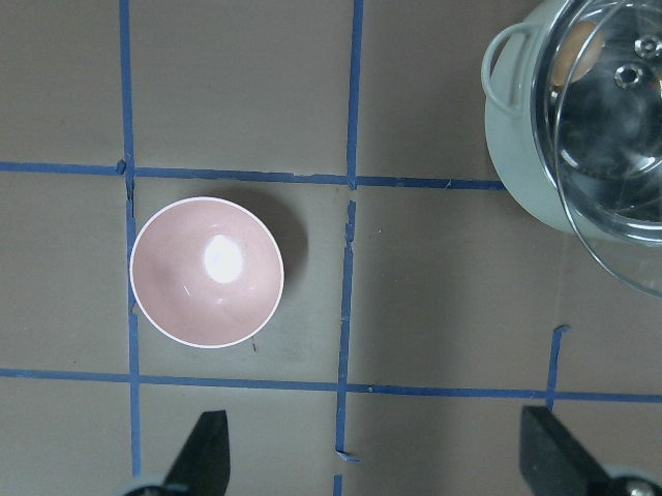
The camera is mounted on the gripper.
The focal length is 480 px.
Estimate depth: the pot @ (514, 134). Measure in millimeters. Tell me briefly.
The camera sees the pot @ (514, 134) at a depth of 406 mm.
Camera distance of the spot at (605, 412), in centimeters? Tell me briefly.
The spot at (605, 412) appears at a camera distance of 55.4 cm.
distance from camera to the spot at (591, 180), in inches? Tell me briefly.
In this image, the depth of the spot at (591, 180) is roughly 18.3 in.
